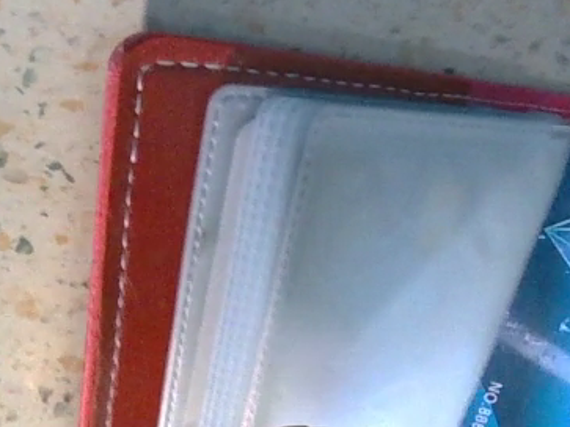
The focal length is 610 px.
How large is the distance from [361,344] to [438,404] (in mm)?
30

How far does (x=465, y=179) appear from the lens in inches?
3.79

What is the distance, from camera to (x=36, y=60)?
0.072 m

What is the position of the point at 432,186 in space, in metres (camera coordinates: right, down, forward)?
(0.023, -0.004, 0.093)

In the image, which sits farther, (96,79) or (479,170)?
(479,170)

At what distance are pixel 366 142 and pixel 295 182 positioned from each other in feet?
0.037

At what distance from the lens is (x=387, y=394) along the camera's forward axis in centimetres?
11.0

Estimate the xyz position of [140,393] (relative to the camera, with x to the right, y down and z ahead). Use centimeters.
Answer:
(-2.1, 2.7, 9.0)

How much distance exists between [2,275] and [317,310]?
0.044 meters

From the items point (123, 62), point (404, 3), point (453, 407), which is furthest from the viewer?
point (453, 407)

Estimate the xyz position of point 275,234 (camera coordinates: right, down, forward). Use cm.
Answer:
(-0.1, 0.3, 8.3)

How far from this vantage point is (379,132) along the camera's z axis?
8.4 cm

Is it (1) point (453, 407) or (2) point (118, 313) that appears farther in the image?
(1) point (453, 407)

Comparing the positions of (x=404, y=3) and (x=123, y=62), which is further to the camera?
(x=404, y=3)

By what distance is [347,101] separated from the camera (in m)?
0.084

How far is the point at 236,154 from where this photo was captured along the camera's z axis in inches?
3.12

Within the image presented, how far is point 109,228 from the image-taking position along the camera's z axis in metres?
0.078

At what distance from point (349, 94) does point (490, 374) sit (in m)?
0.070

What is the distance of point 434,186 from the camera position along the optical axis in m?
0.093

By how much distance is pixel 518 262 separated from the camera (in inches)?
4.48

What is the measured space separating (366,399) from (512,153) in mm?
49

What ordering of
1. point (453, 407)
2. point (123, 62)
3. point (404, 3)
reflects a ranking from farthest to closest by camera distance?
point (453, 407), point (404, 3), point (123, 62)
